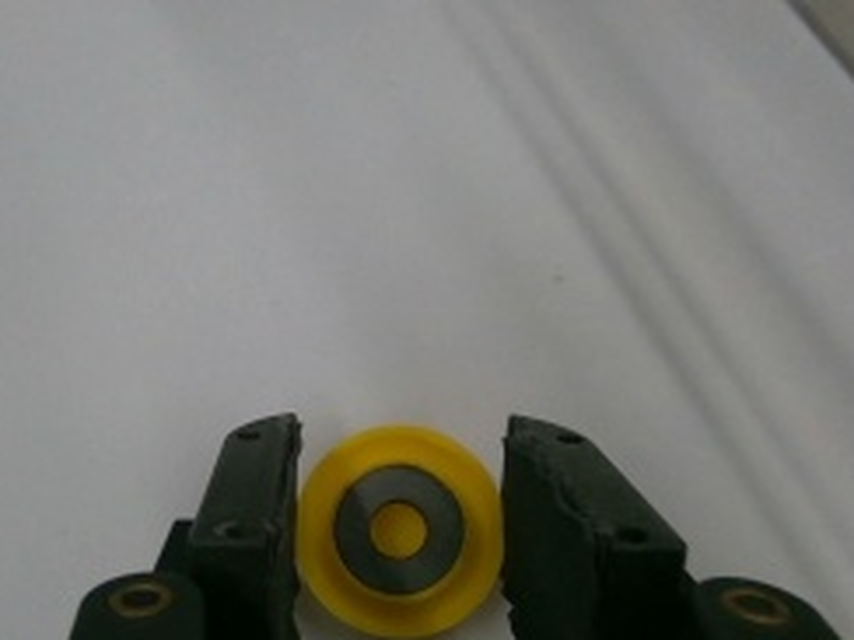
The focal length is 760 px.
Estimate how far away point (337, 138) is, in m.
0.141
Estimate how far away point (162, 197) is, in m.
0.138
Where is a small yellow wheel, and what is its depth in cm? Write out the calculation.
Location: (400, 498)
Opposite edges: (400, 428), (400, 638)
Span in the image = 638 - 428 = 210 px
Physical span ~ 2.6 cm
Distance = focal length * physical span / span in the image = 760 * 2.6 / 210 = 9.4 cm
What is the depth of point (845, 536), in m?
0.114
